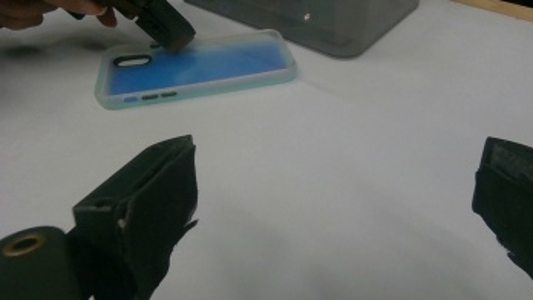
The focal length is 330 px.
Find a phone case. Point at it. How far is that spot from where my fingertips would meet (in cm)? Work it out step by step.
Where the fingertips would meet: at (327, 155), depth ≈ 11.2 cm
Phone case: at (147, 75), depth ≈ 26.3 cm
Forward = object depth - fingertip depth = 26.3 - 11.2 = 15.1 cm
Right of the fingertips ≈ -13.0 cm
Down from the fingertips ≈ -5.4 cm
Straight-line distance = √(forward² + right² + down²) = √(15.1² + (-13.0)² + (-5.4)²) = 20.6 cm
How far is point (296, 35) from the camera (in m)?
0.296
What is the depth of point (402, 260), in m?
0.157
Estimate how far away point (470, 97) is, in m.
0.251
